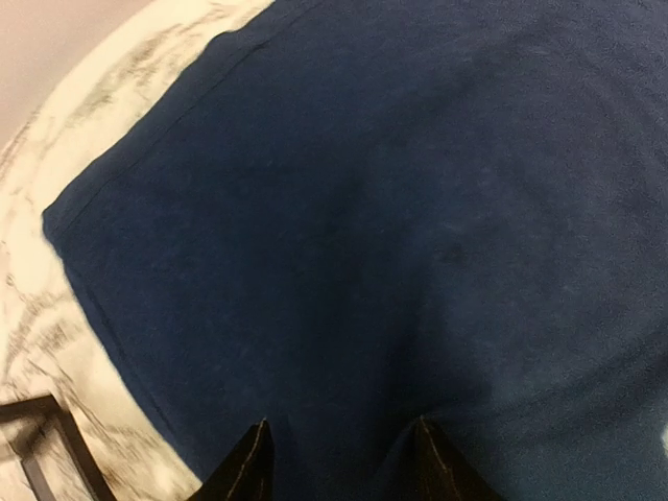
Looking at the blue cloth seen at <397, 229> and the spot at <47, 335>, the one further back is the spot at <47, 335>.
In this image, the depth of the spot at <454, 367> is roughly 93 mm.
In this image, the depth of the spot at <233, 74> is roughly 144 mm.
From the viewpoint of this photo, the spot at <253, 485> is 72 mm away.
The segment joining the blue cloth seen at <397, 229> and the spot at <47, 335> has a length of 190 mm.
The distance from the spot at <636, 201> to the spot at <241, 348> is 143 mm.
